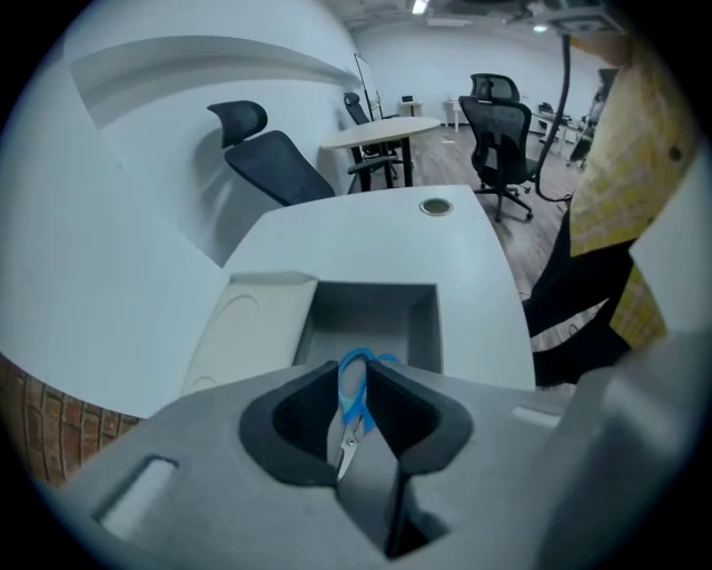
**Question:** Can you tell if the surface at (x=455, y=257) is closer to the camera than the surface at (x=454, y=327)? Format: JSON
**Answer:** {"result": false}

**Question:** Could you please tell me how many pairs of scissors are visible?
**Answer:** There is one pair of scissors.

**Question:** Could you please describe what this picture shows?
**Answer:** A wide-angle view of an office shows a gripper with blue-handled scissors between its jaws, above a grey open container on a white table, with black office chairs, a round table and a person in yellow checked clothing nearby.

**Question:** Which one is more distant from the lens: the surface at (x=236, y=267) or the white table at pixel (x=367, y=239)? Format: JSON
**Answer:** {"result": "surface at (x=236, y=267)"}

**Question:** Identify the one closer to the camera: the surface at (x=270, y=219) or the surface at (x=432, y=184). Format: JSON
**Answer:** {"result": "surface at (x=270, y=219)"}

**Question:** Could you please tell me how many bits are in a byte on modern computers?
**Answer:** Eight bits

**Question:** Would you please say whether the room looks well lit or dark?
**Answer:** The room looks well lit.

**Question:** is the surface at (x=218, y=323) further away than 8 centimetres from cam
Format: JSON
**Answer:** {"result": true}

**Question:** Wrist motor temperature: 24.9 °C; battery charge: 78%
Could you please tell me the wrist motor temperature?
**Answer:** 24.9 °C

